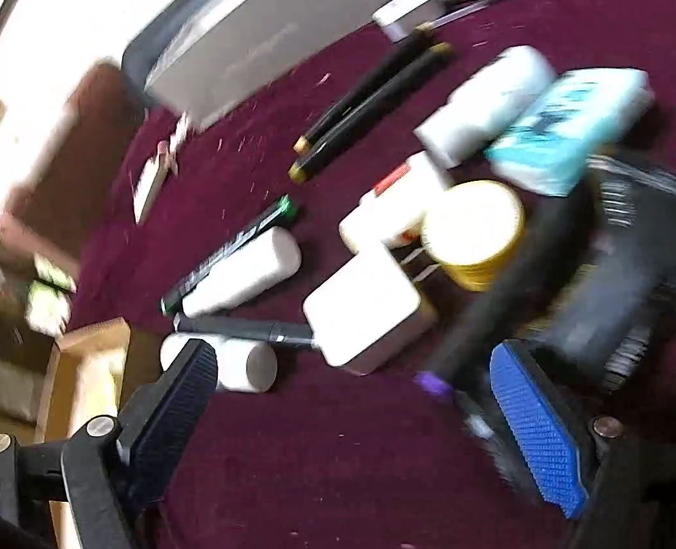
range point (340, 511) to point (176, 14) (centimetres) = 162.6
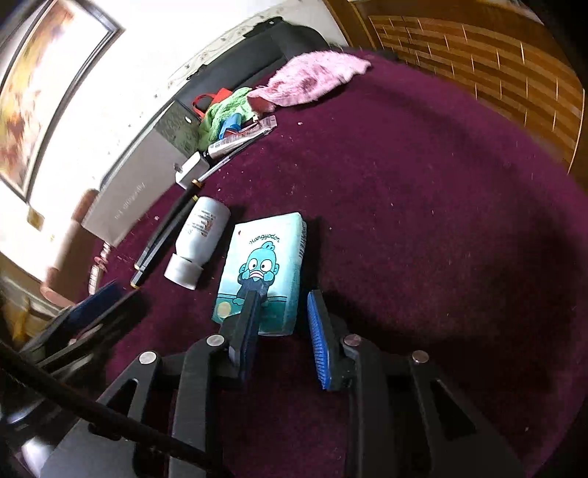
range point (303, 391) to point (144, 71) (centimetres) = 172.9
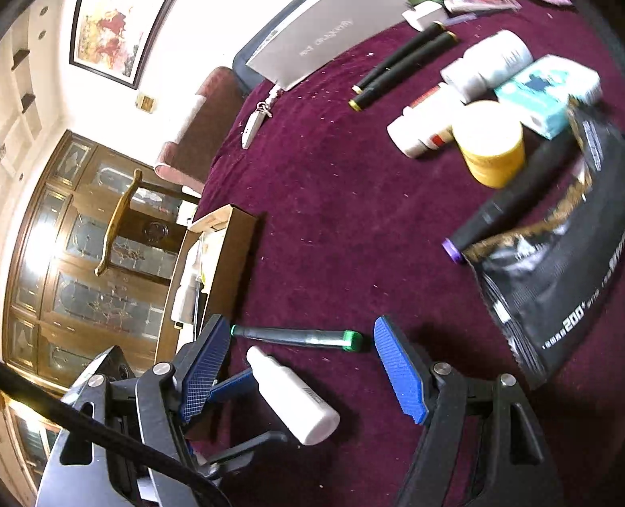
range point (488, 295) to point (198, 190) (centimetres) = 158.8
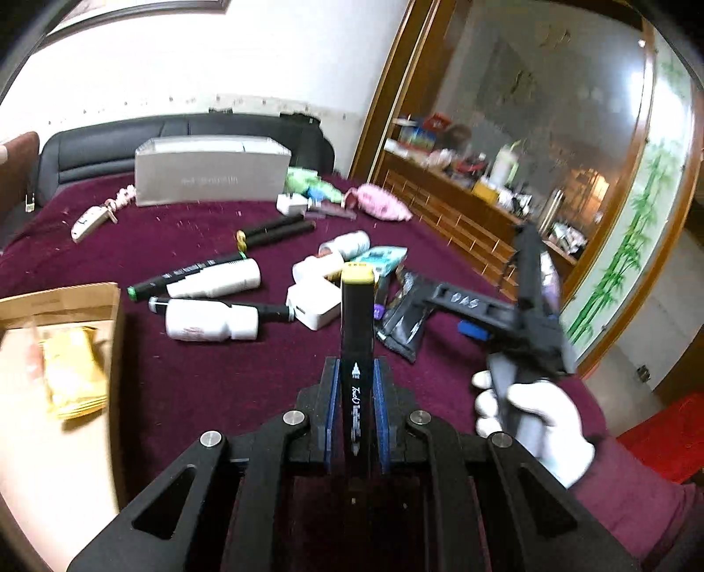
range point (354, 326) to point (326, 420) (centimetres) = 3.5
